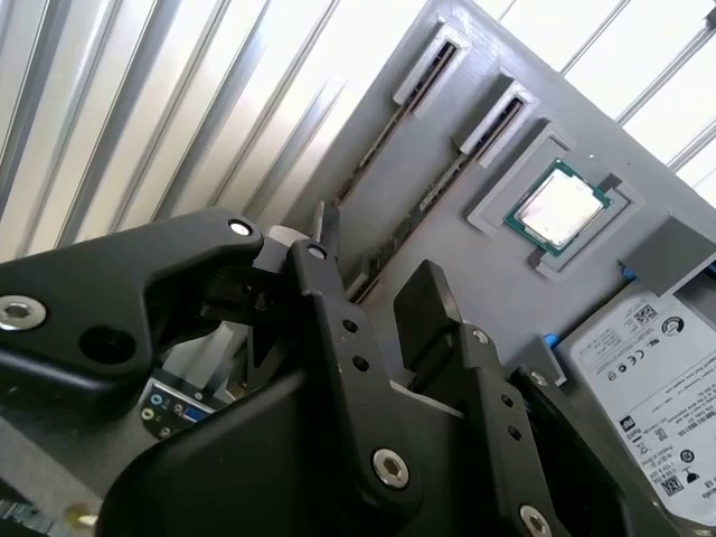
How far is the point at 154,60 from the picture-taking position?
0.676 ft

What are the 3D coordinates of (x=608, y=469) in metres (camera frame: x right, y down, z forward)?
(0.051, 0.041, 0.089)

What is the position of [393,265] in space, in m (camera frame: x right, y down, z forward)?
(0.020, -0.001, 0.243)

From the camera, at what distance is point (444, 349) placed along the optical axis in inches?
4.77

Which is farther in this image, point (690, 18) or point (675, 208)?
point (675, 208)

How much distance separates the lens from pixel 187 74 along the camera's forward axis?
0.682 ft

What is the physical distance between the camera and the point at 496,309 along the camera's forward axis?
25.3cm

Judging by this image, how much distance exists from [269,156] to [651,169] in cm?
18.7

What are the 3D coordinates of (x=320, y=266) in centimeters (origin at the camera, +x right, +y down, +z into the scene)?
(-0.9, 0.0, 10.9)

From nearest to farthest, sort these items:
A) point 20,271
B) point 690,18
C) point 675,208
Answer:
point 20,271 < point 690,18 < point 675,208

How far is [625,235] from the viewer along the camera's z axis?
228 millimetres

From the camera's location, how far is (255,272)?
105mm

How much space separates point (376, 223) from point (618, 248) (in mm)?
128

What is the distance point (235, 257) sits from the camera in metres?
0.099

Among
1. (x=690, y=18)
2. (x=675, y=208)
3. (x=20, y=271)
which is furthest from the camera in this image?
(x=675, y=208)

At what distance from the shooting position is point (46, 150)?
22.9cm

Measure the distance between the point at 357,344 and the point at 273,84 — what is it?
0.538 ft

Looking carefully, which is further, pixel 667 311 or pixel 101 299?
pixel 667 311

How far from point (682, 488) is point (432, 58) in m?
0.191

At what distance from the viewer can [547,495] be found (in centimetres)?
7.4

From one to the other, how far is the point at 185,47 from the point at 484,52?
0.136m

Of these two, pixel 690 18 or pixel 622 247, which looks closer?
pixel 690 18

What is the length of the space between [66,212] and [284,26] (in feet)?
0.520
